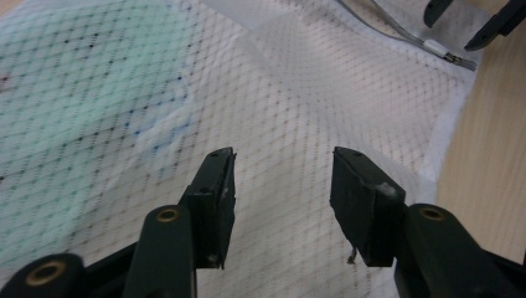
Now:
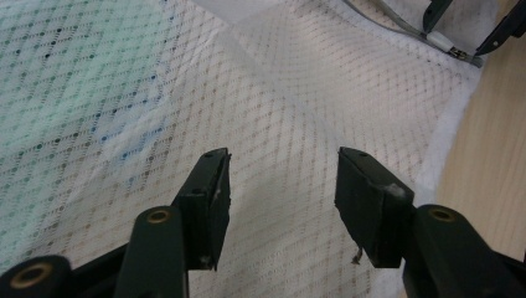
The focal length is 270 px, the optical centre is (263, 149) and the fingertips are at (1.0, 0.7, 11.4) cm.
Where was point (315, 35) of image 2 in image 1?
[322, 41]
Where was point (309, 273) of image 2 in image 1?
[312, 269]
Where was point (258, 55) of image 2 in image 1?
[273, 58]
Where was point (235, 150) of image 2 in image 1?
[256, 143]
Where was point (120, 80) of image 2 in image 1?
[150, 80]
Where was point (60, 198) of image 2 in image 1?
[99, 185]
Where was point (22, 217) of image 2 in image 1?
[67, 203]
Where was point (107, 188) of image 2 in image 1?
[140, 177]
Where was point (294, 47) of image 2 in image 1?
[304, 52]
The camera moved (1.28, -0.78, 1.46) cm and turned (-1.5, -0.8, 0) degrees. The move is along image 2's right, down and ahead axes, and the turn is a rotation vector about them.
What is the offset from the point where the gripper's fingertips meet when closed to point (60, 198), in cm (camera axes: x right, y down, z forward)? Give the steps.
Match in image 1: (99, 185)
Lens distortion: small
Corrected for the turn = (99, 185) rotated by (1.5, 0.8, 0) degrees = (105, 178)
Disparity in x = 105 - 60 = 45 px
Pixels from centre = 105 - 263 = -158 px
Depth = (focal length * move right - pixels from centre * move ahead) / disparity = (270 * 1.28 - (-158) * 1.46) / 45 = (345.6 - (-230.68)) / 45 = 576.28 / 45 = 12.8 cm
Right of the camera = (x - centre x) * depth / focal length = (60 - 263) * 12.8 / 270 = -9.6 cm
Down from the camera = (y - centre y) * depth / focal length = (198 - 149) * 12.8 / 270 = 2.3 cm
From the fingertips = (right, down, depth) - fingertips = (-9.6, 2.3, 12.8) - (1.0, 0.7, 11.4) = (-10.6, 1.6, 1.4) cm
If I closed now, would that point be between the fingertips? no
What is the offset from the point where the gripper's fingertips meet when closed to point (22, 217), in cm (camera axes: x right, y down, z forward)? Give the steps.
Match in image 1: (67, 203)
Lens distortion: small
Corrected for the turn = (67, 203) rotated by (1.5, 0.8, 0) degrees = (74, 195)
Disparity in x = 74 - 22 = 52 px
Pixels from centre = 74 - 263 = -189 px
Depth = (focal length * move right - pixels from centre * move ahead) / disparity = (270 * 1.28 - (-189) * 1.46) / 52 = (345.6 - (-275.94)) / 52 = 621.54 / 52 = 12.0 cm
Right of the camera = (x - centre x) * depth / focal length = (22 - 263) * 12.0 / 270 = -10.7 cm
Down from the camera = (y - centre y) * depth / focal length = (217 - 149) * 12.0 / 270 = 3.0 cm
From the fingertips = (right, down, depth) - fingertips = (-10.7, 3.0, 12.0) - (1.0, 0.7, 11.4) = (-11.7, 2.3, 0.6) cm
If I closed now, would that point be between the fingertips? no
